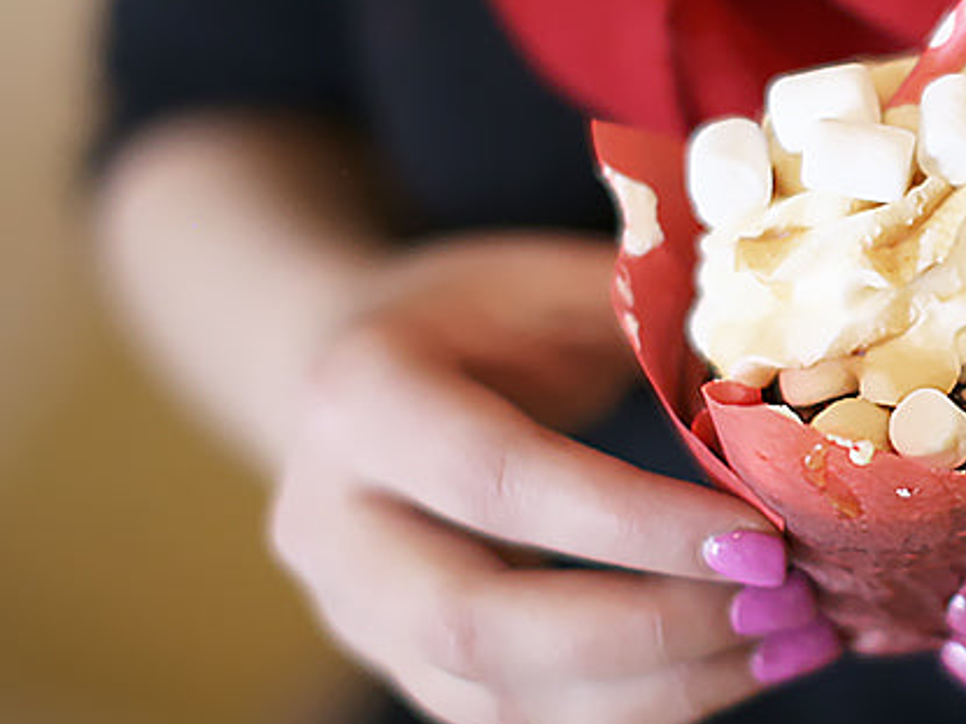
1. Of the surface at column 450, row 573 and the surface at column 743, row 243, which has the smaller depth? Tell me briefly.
Pretty sure it's the surface at column 743, row 243.
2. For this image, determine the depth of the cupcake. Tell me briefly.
Roughly 311 mm.
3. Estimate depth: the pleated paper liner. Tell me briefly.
I'd estimate 307 mm.
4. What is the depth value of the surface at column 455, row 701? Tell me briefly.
Roughly 388 mm.
